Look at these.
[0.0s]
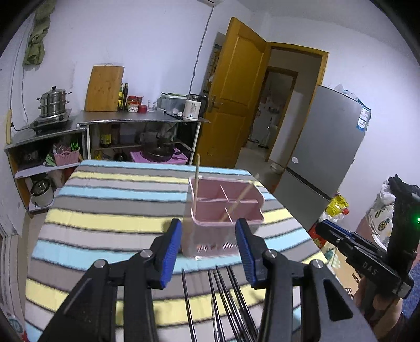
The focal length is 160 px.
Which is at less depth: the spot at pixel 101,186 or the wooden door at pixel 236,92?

spot at pixel 101,186

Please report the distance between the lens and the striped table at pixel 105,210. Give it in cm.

33.5

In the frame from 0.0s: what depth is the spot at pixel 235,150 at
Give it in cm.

222.8

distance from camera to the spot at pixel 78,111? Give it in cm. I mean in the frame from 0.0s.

100.3

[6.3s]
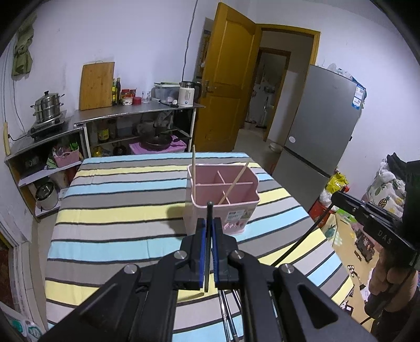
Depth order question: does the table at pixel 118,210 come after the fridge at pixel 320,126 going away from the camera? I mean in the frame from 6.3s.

Nope.

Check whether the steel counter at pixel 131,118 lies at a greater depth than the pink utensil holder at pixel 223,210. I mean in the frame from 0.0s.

Yep.

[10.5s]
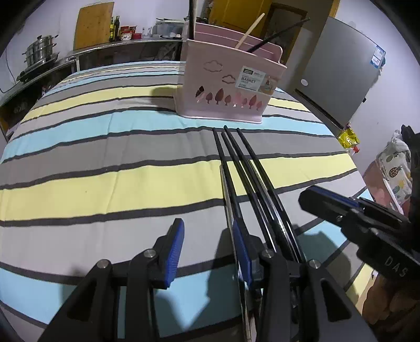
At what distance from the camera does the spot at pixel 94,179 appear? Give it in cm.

12.7

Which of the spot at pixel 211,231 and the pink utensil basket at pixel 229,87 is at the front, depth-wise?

spot at pixel 211,231

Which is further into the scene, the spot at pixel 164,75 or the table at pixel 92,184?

spot at pixel 164,75

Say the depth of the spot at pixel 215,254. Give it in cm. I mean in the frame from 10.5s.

11.6

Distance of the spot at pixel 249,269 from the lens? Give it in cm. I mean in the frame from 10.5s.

7.0

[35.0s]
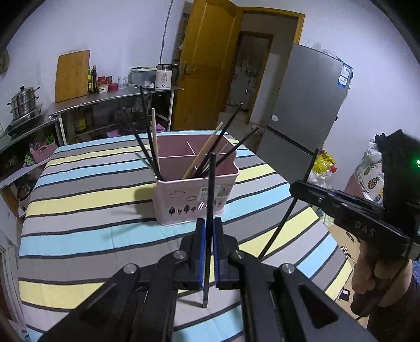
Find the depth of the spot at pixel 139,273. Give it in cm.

6.6

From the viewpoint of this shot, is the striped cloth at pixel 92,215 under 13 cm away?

Nope.

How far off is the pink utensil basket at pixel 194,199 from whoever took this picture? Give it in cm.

27.9

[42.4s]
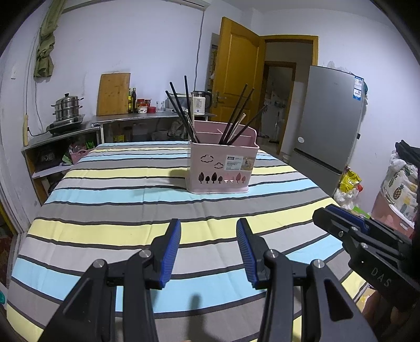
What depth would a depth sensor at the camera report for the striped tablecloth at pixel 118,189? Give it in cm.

31.2

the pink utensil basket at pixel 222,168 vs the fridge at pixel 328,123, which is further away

fridge

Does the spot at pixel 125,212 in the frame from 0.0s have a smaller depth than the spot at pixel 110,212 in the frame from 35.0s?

Nope.

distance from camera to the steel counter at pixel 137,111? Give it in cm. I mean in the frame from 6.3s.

108.9

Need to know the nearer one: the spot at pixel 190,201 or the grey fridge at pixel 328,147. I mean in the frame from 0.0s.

spot at pixel 190,201

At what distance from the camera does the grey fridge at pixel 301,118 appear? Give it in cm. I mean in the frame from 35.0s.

98.5

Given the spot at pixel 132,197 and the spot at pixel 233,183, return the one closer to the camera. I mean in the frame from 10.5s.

spot at pixel 132,197

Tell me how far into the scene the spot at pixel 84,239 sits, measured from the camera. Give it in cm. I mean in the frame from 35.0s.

22.1

